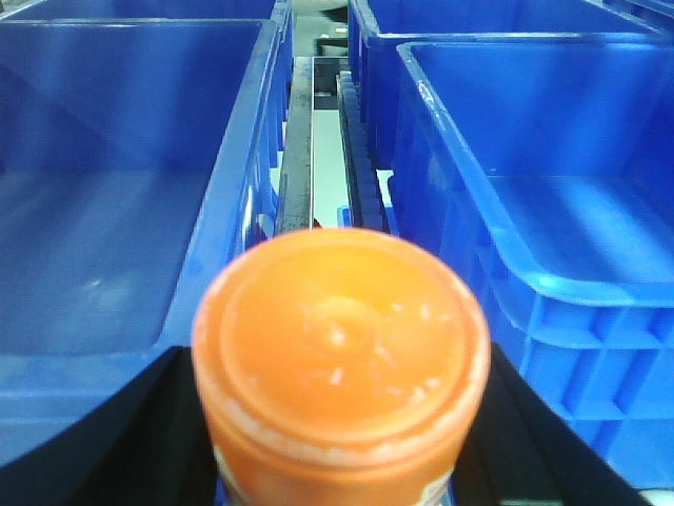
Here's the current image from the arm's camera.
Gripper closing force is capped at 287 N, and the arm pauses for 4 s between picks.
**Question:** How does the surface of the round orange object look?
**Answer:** Smooth and shiny, with bright highlights

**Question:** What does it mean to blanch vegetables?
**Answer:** Boil briefly, then cool in ice water

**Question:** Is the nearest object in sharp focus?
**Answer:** No, the nearest object looks soft and blurry.

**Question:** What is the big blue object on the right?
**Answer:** It is an open blue plastic bin.

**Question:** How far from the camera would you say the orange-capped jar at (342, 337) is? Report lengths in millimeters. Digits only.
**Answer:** 82

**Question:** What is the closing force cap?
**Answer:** 287 N

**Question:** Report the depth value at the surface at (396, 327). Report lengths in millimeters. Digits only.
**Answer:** 85

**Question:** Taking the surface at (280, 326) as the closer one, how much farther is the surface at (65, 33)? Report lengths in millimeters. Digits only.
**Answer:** 422

